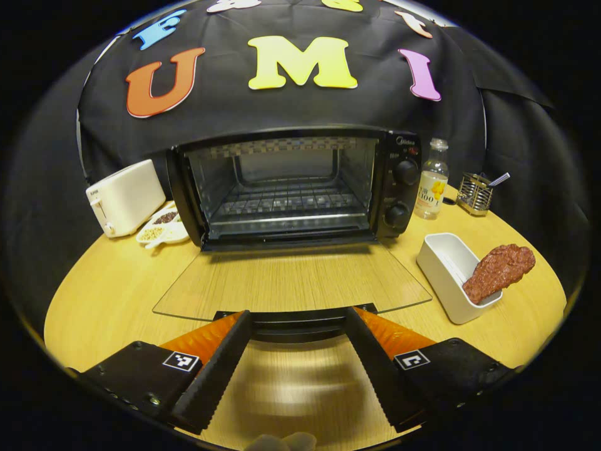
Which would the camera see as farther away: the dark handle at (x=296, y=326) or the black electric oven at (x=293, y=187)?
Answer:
Of the dark handle at (x=296, y=326) and the black electric oven at (x=293, y=187), the one with the larger depth is the black electric oven.
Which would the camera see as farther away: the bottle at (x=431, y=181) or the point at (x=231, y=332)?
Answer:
Of the bottle at (x=431, y=181) and the point at (x=231, y=332), the one with the larger depth is the bottle at (x=431, y=181).
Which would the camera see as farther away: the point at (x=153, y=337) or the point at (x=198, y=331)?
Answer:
Of the point at (x=153, y=337) and the point at (x=198, y=331), the one with the larger depth is the point at (x=153, y=337).
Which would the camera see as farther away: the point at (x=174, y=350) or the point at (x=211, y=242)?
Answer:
Of the point at (x=174, y=350) and the point at (x=211, y=242), the one with the larger depth is the point at (x=211, y=242).
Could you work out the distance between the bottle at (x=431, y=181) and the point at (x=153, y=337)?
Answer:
Measured point to point, the bottle at (x=431, y=181) and the point at (x=153, y=337) are 51.0 centimeters apart.
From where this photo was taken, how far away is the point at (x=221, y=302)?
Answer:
The camera is separated from the point at (x=221, y=302) by 21.2 centimeters.
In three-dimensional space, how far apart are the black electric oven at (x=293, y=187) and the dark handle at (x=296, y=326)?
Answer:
Measured point to point, the black electric oven at (x=293, y=187) and the dark handle at (x=296, y=326) are 31.3 centimeters apart.
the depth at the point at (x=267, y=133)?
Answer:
The point at (x=267, y=133) is at a depth of 20.0 centimeters.
